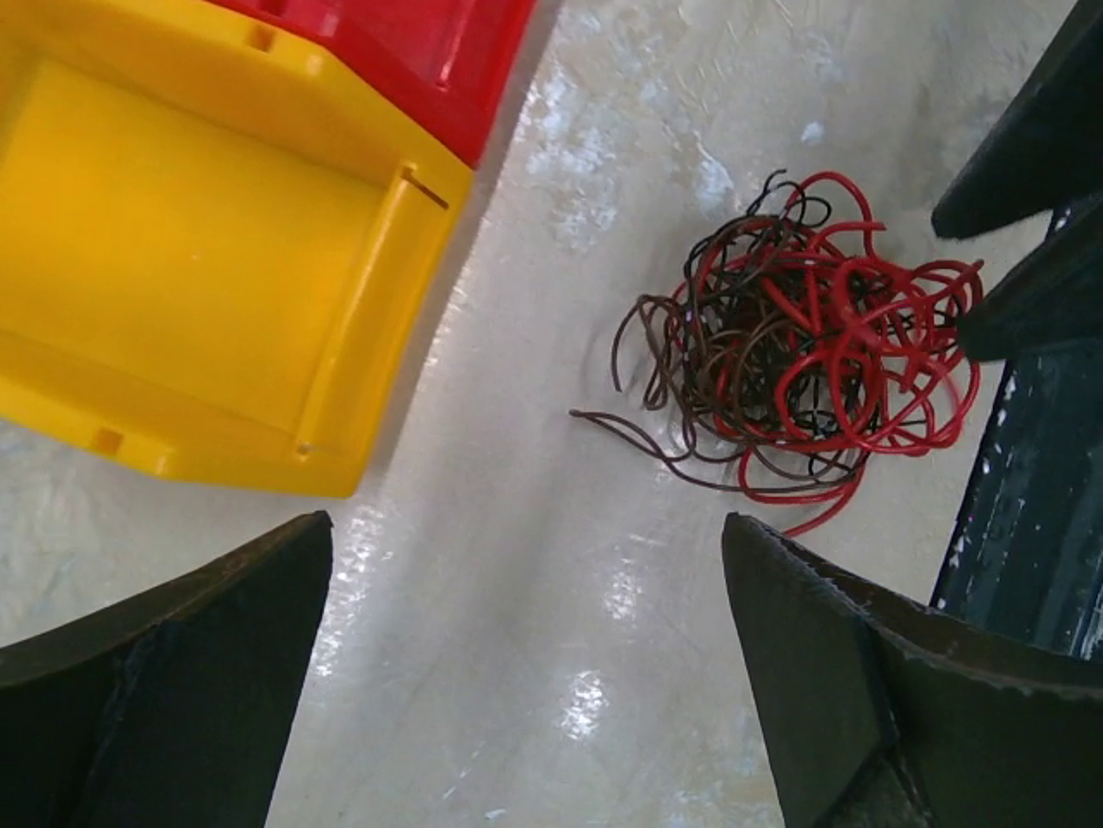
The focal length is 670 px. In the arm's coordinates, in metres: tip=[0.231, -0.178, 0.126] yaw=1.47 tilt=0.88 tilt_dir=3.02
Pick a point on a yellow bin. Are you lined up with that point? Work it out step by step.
Yellow bin: pixel (228, 219)
Where the gripper would land if lowered straight down: (529, 493)
Gap right in the image ≈ -0.111 m
Gap up in the image ≈ 0.101 m
Image right, in the arm's axes = (cos(yaw), sin(yaw)) = (cos(1.47), sin(1.47)) = (0.101, 0.995)
Image up, in the arm's axes = (-sin(yaw), cos(yaw)) = (-0.995, 0.101)
Move = gap right × image right + gap up × image up = -0.111 × (0.101, 0.995) + 0.101 × (-0.995, 0.101) = (-0.112, -0.100) m
Target = tip + move = (0.231, -0.178) + (-0.112, -0.100) = (0.119, -0.278) m
Distance to move = √((-0.112)² + (-0.100)²) = 0.150 m
Lined up (within 0.02 m)? 0.150 ≥ 0.02, so no
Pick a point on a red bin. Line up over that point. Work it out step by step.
Red bin: pixel (435, 56)
Where the gripper would land if lowered straight down: (529, 493)
Gap right in the image ≈ -0.029 m
Gap up in the image ≈ 0.141 m
Image right, in the arm's axes = (cos(yaw), sin(yaw)) = (cos(1.47), sin(1.47)) = (0.101, 0.995)
Image up, in the arm's axes = (-sin(yaw), cos(yaw)) = (-0.995, 0.101)
Move = gap right × image right + gap up × image up = -0.029 × (0.101, 0.995) + 0.141 × (-0.995, 0.101) = (-0.143, -0.015) m
Target = tip + move = (0.231, -0.178) + (-0.143, -0.015) = (0.088, -0.193) m
Distance to move = √((-0.143)² + (-0.015)²) = 0.144 m
Lined up to begin with (within 0.02 m)? 0.144 ≥ 0.02, so no
